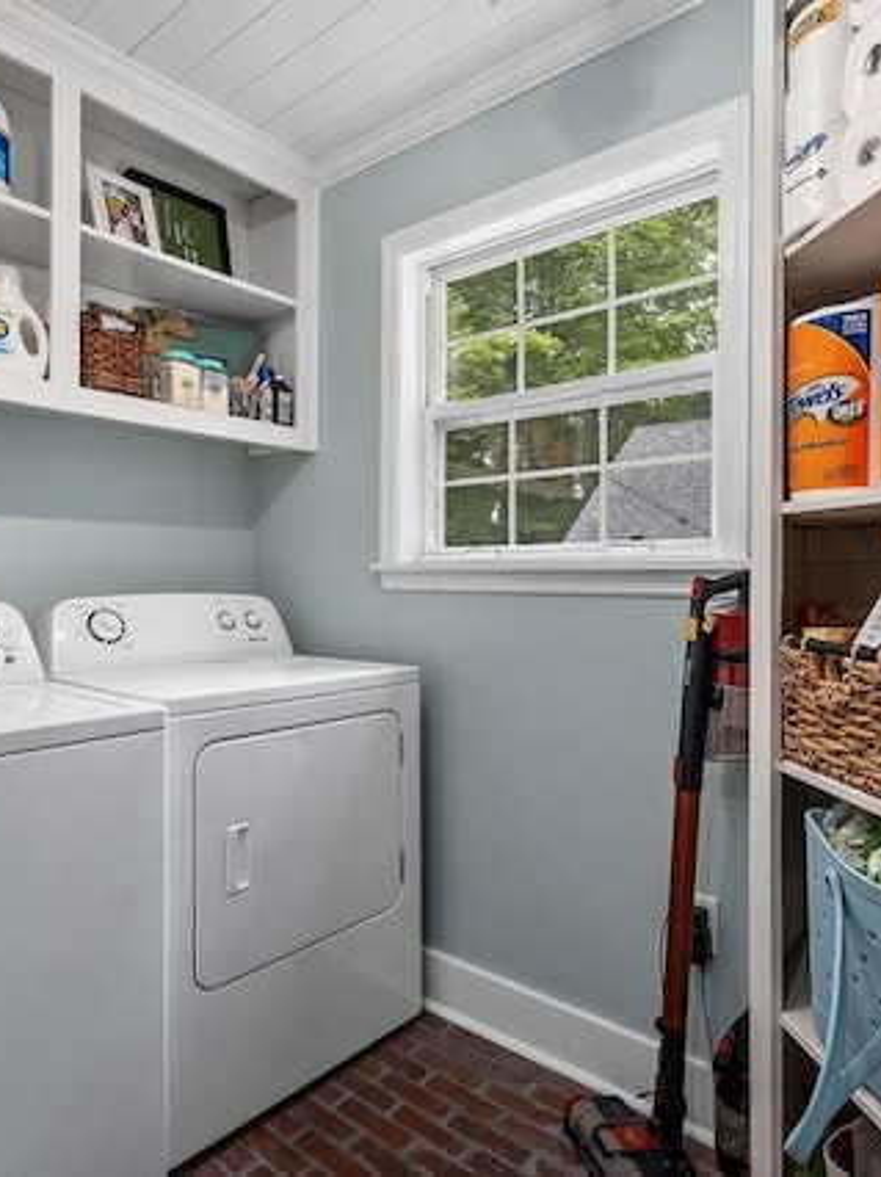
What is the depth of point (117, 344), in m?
2.086
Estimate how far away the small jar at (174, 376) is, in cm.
221.9
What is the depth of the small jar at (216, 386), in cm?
227.7
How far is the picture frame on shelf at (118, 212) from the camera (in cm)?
217.6
